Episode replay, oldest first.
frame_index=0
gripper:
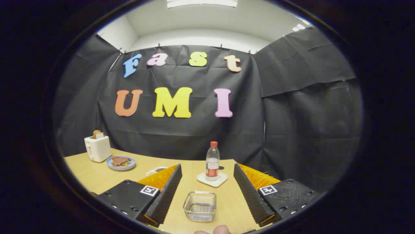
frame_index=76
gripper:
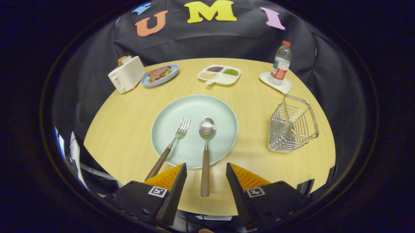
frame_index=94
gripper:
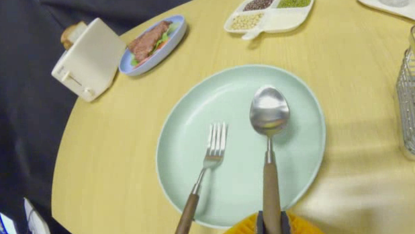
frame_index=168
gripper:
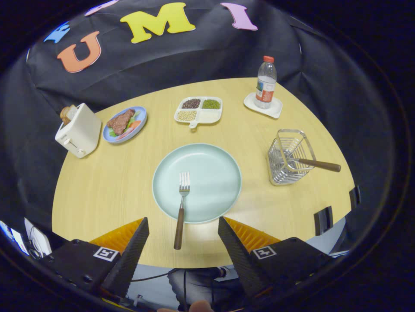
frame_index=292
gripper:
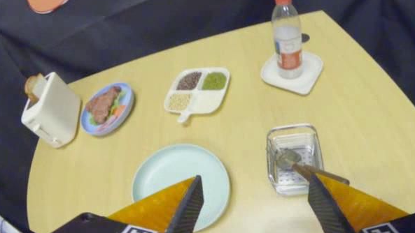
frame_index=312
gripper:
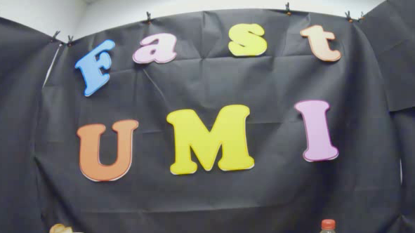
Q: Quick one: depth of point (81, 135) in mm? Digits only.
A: 959
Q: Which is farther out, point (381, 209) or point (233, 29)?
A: point (233, 29)
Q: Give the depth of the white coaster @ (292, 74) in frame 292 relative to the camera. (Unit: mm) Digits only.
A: 484
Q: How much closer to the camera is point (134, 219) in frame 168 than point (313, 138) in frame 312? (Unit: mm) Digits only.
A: 642
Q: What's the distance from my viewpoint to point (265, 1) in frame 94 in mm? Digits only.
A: 379
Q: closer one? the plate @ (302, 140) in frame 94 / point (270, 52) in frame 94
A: plate @ (302, 140) in frame 94
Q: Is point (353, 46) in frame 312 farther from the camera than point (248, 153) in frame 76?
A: Yes.
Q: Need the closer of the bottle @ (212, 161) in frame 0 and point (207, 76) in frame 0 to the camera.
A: bottle @ (212, 161) in frame 0
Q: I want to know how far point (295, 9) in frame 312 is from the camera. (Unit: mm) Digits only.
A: 1147
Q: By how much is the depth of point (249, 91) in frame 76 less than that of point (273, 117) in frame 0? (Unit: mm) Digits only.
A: 508
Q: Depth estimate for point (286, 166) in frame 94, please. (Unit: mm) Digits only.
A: 191
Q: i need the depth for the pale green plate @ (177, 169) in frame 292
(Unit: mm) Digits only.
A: 435
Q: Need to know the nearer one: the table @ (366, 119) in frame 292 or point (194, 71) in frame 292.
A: table @ (366, 119) in frame 292
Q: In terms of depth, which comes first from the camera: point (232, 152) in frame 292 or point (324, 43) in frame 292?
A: point (232, 152) in frame 292
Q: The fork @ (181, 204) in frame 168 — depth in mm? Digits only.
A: 272
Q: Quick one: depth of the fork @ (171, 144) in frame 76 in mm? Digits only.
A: 199
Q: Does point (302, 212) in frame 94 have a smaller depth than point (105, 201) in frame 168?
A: Yes.
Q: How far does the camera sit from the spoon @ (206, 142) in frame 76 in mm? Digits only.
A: 208
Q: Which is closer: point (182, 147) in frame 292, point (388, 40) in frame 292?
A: point (182, 147) in frame 292
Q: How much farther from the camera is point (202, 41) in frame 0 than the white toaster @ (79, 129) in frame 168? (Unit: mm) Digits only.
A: 638
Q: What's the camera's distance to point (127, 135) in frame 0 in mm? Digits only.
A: 730
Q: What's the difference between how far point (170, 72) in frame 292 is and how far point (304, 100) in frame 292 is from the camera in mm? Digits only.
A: 242
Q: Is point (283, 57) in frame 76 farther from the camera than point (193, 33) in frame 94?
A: No.
